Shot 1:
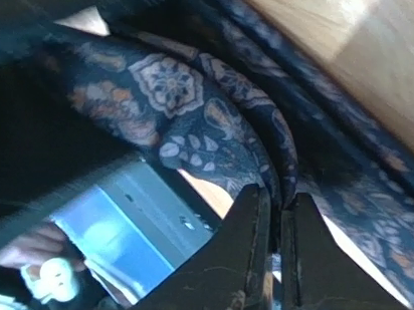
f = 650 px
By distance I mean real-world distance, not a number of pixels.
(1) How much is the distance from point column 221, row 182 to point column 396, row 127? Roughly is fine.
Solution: I get 45 mm.
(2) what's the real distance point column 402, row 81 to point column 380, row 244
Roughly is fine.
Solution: Close to 47 mm.
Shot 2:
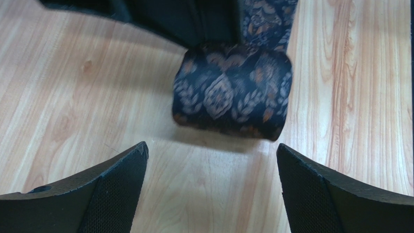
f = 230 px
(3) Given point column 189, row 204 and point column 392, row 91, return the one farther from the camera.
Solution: Point column 392, row 91, it's more distant.
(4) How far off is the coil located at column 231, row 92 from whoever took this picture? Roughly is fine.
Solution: Estimated at 117 mm.
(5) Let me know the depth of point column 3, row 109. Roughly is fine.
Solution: Close to 160 mm.
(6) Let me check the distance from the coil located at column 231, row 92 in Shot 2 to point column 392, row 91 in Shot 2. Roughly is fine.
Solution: roughly 157 mm
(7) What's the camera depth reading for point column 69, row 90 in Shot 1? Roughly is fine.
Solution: The depth is 176 mm.
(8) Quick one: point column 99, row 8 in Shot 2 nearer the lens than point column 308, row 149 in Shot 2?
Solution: yes
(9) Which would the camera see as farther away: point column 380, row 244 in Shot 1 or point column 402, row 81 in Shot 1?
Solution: point column 380, row 244 in Shot 1
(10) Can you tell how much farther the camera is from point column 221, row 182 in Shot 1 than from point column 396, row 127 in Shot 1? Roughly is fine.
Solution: 21 mm farther.
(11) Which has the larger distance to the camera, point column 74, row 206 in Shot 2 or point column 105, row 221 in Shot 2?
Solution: Point column 105, row 221 in Shot 2 lies farther out.
